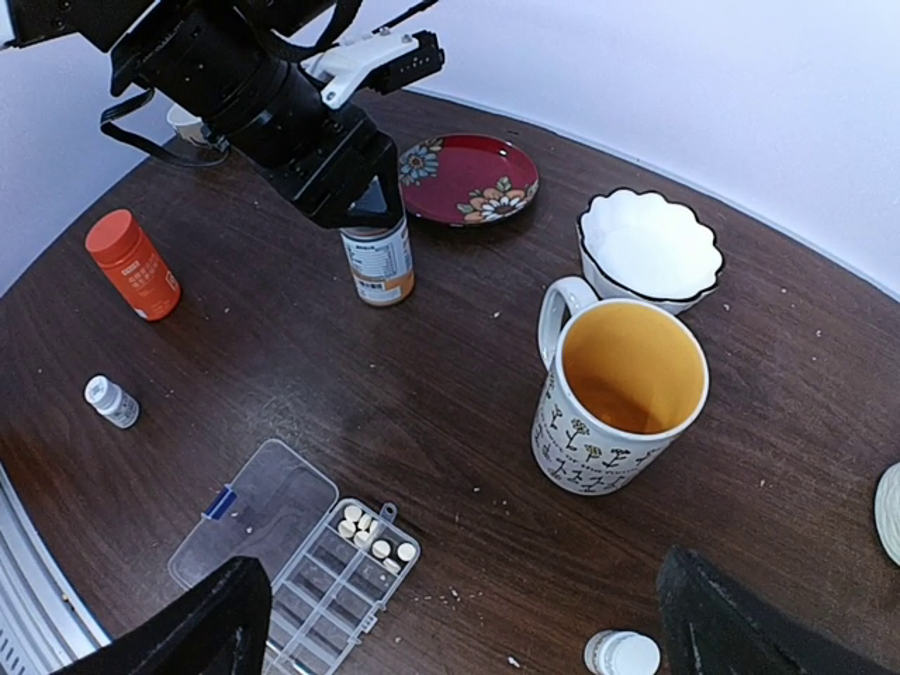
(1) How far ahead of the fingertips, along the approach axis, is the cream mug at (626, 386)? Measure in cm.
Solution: around 20.7 centimetres
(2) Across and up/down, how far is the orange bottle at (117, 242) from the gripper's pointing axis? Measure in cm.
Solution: left by 29.0 centimetres and up by 2.6 centimetres
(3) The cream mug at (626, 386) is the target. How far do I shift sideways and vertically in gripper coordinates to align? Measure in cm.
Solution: right by 11.3 centimetres and down by 6.9 centimetres
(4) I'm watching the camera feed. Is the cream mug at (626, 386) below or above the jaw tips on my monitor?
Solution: above
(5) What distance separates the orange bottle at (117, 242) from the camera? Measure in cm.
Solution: around 32.8 centimetres
